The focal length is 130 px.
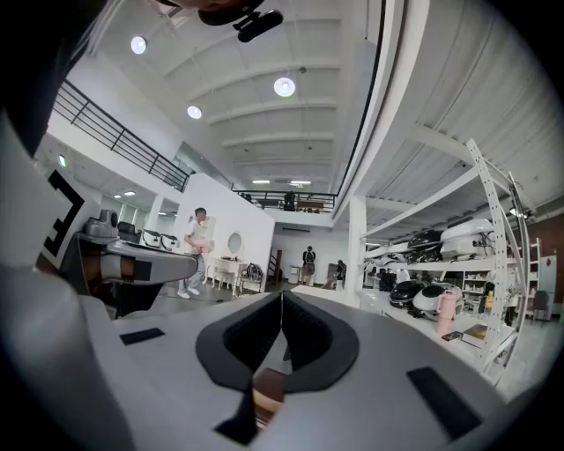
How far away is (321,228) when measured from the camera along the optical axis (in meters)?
5.684

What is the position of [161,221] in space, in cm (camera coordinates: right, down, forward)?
(-554.8, -21.1, 487.5)

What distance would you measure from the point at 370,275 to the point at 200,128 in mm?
11016

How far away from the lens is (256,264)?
309.8cm

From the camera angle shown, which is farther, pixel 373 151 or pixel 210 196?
pixel 210 196

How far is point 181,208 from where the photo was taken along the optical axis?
14.120 feet

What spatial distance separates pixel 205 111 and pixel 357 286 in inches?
300.92

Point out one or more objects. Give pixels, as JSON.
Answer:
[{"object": "brown seat", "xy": [265, 388]}]

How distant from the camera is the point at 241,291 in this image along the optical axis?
9.904 feet

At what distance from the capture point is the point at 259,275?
9.811 feet

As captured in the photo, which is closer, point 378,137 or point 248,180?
point 378,137

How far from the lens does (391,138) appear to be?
972mm

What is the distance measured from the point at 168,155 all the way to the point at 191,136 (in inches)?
53.49

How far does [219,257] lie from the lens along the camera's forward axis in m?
3.525

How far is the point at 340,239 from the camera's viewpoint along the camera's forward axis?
5445 millimetres

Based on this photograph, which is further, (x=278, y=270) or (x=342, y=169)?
(x=342, y=169)

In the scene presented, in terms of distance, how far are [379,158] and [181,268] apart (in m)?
1.917

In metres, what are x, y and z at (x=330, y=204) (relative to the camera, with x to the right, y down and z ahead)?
(1.933, -0.864, 5.171)
